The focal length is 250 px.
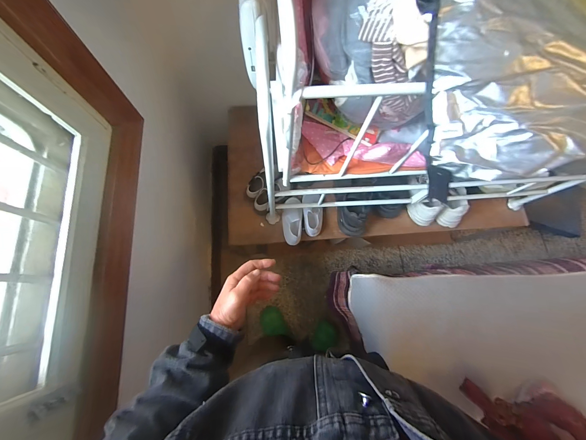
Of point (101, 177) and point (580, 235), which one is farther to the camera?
point (580, 235)

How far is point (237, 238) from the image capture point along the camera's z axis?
971mm

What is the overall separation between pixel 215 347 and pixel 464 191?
1.014m

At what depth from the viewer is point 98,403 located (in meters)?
0.445

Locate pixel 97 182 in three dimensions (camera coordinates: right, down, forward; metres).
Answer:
(-0.386, -0.074, 0.495)

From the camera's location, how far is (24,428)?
0.330 m

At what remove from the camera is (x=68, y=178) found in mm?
447

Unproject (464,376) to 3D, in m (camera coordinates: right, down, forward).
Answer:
(0.536, 0.491, 0.787)

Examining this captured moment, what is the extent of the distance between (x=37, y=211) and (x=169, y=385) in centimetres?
36.7

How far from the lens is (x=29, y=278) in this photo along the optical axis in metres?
0.407

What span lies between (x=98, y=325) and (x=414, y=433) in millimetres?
522

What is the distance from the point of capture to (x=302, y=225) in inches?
38.11

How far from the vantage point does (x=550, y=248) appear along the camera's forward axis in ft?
5.141

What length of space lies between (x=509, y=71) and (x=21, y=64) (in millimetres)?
599

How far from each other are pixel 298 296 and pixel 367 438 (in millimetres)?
1210

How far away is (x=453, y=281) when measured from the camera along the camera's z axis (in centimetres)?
82.0

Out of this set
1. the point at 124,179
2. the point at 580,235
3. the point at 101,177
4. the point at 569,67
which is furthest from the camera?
the point at 580,235

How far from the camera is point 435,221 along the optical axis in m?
1.008

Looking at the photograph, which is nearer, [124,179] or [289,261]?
[124,179]

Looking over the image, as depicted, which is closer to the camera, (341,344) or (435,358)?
(435,358)

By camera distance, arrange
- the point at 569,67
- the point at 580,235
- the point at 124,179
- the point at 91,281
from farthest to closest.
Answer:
the point at 580,235 → the point at 124,179 → the point at 91,281 → the point at 569,67

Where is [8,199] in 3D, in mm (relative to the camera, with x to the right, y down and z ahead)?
(-667, -47, 588)

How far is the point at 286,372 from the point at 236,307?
0.509ft
